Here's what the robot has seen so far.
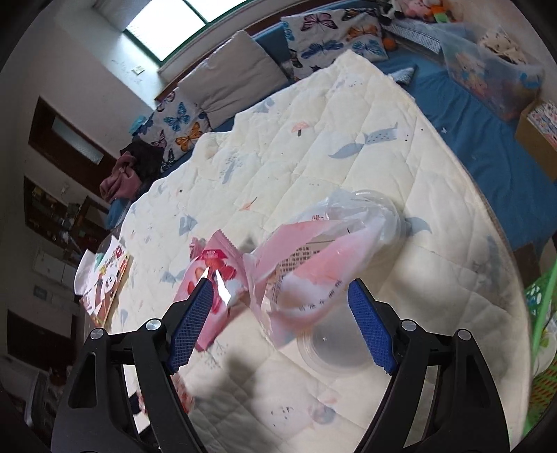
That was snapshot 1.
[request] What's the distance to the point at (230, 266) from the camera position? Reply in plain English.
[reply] I'd estimate 20.5 centimetres.
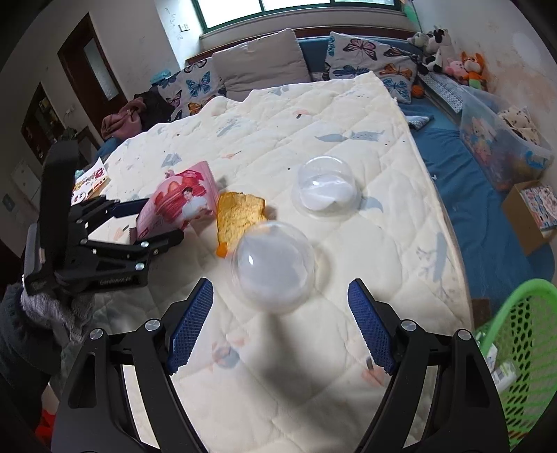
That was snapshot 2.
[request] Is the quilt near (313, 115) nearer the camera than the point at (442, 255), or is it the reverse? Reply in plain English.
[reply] Pretty sure it's the point at (442, 255).
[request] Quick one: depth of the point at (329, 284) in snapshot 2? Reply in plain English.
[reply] 15.5 centimetres.
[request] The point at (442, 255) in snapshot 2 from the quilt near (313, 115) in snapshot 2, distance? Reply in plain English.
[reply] Looks like 27.5 centimetres.
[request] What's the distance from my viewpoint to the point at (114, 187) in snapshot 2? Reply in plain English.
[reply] It's roughly 35.1 centimetres from the lens.
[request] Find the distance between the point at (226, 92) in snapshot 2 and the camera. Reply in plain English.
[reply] About 127.3 centimetres from the camera.
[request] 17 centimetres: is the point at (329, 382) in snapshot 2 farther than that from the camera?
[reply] Nope.
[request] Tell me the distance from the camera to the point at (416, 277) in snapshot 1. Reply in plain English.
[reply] I'd say 14.4 centimetres.
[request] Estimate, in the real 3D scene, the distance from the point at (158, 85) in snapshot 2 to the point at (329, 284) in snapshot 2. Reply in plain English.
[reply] 192.9 centimetres or so.
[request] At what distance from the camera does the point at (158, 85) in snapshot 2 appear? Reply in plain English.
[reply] It's about 127.0 centimetres away.
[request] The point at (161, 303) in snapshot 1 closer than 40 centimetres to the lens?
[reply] Yep.
